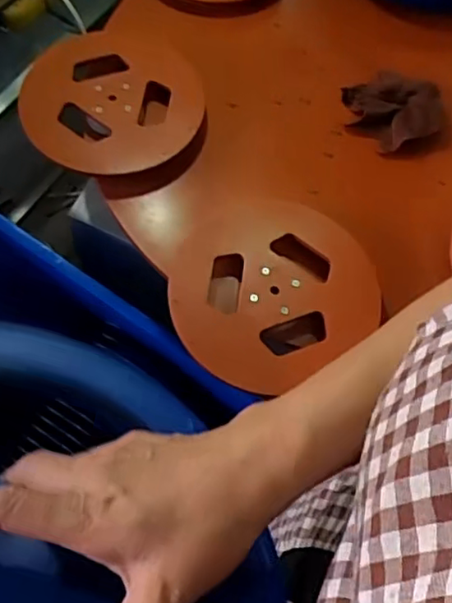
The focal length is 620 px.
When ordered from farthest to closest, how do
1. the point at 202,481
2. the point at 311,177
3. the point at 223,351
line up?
1. the point at 311,177
2. the point at 223,351
3. the point at 202,481

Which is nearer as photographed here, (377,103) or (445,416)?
(445,416)

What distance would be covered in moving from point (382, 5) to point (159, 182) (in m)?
0.48

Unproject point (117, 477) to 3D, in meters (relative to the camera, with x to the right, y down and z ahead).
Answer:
(-0.050, 0.082, 0.293)

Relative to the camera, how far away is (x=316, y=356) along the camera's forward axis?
0.77 metres

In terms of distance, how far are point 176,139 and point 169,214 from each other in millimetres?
111

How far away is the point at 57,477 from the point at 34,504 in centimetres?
2.7

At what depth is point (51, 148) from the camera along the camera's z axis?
826 millimetres

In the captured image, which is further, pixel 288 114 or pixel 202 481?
pixel 288 114

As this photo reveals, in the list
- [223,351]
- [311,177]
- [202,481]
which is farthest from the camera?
[311,177]

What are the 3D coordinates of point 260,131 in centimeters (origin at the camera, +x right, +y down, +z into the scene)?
(5.3, -25.8, 93.7)

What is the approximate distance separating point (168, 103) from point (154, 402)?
620 mm

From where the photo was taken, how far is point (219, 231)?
0.89 meters

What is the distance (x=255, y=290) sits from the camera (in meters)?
0.80

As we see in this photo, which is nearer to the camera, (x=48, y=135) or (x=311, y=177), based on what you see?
(x=48, y=135)

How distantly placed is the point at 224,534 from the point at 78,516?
0.214 feet

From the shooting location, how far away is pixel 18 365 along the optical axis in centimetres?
39.1

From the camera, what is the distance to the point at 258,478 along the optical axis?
0.930 feet

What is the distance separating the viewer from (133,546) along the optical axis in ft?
0.90

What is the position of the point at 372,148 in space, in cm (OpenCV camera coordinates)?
(22.0, -23.0, 92.7)

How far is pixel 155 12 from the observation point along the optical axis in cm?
95.2

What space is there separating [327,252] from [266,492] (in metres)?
0.57

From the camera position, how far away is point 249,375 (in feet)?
2.47
